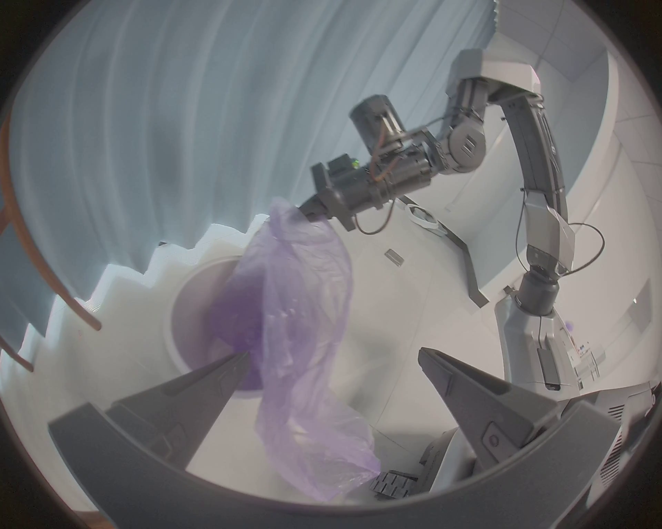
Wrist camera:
Which is the far one, pixel column 381, row 317 or pixel column 224, row 215?
[A] pixel column 224, row 215 [B] pixel column 381, row 317
B
Please give distance of pixel column 488, row 230 from pixel column 255, row 129.
[A] 42.6 inches [B] 89.8 inches
B
Give me the range from the camera to pixel column 255, row 129.
[A] 22.5 inches [B] 10.4 inches [C] 15.3 inches
C
If I'm looking through this camera, how far away is pixel column 200, row 275?
[A] 9.8 inches [B] 16.7 inches
A
farther from camera: pixel column 488, row 230 or pixel column 194, row 350?
[A] pixel column 488, row 230 [B] pixel column 194, row 350
A
In this image, is pixel column 435, row 410 over 8.4 inches away from the camera?
[A] No [B] Yes
B
